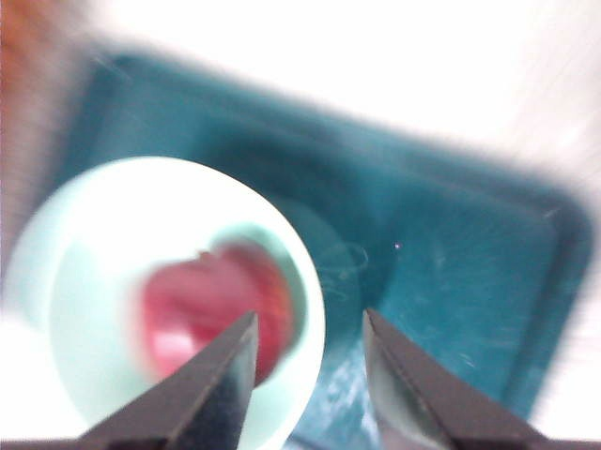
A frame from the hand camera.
the spot at (251, 407) distance to camera = 0.185 m
the spot at (427, 374) range from camera = 0.085 m
the spot at (517, 316) z distance from camera = 0.193 m
farther object (the spot at (412, 211) | the spot at (211, 426)) = the spot at (412, 211)
real distance the spot at (211, 426) to the spot at (427, 374) = 0.044 m
